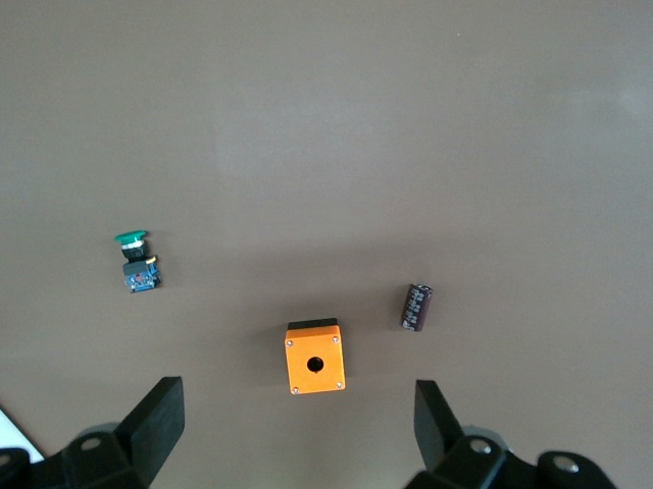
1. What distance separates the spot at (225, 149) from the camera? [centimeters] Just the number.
52
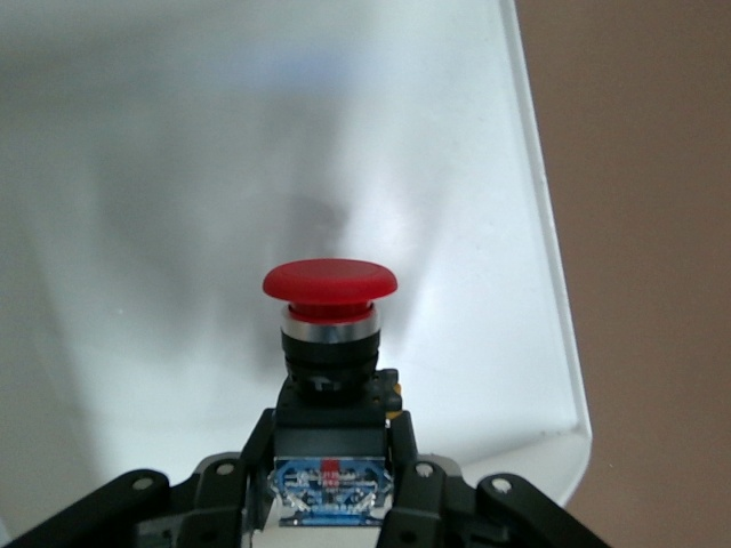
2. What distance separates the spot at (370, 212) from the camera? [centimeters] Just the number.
19
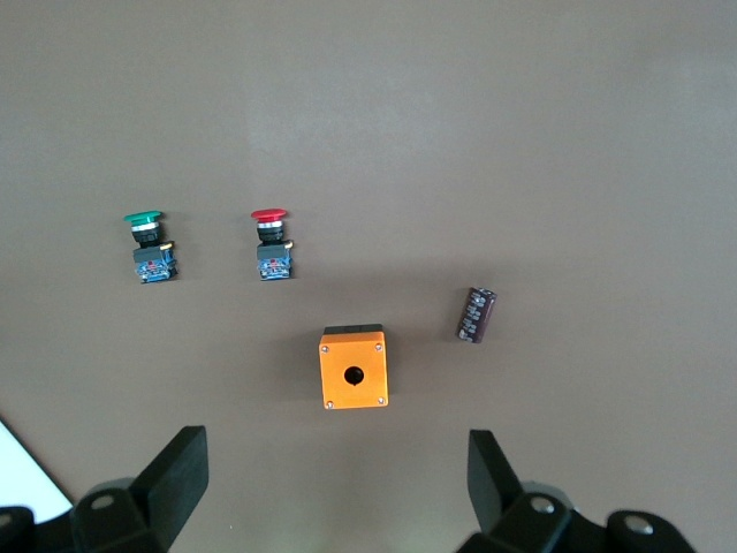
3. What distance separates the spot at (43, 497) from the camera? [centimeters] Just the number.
59
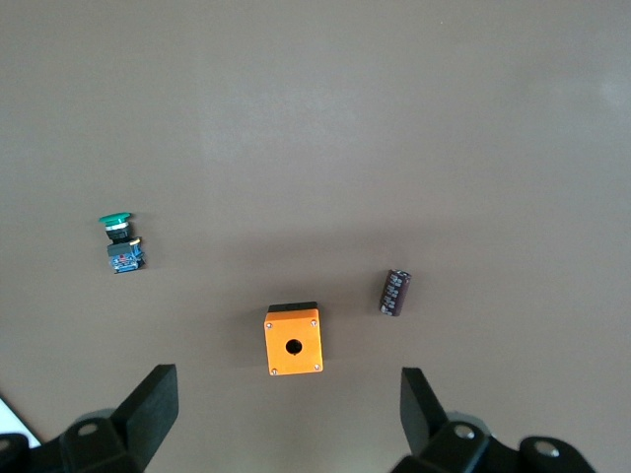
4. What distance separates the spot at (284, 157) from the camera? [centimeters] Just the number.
52
